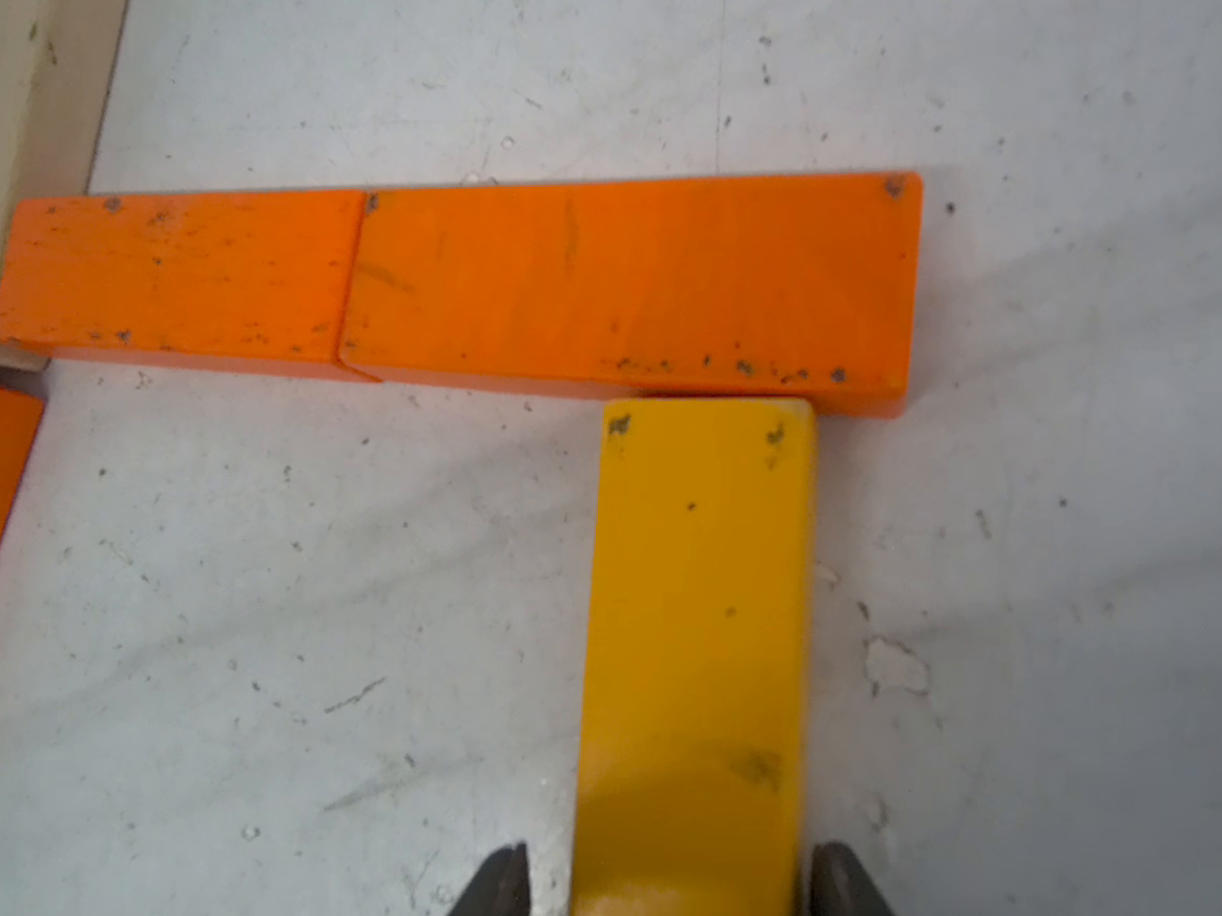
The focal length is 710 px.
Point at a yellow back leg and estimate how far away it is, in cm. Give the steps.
Location: (698, 618)
Opposite edges: (579, 751), (804, 763)
Span in the image = √((804 - 579)² + (763 - 751)²) = 225 px
Physical span ≈ 2.7 cm
Depth = focal length × physical span / span in the image = 710 × 2.7 / 225 = 8.5 cm
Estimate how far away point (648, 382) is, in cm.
9.6
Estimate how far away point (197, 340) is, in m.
0.120
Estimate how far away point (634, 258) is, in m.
0.098
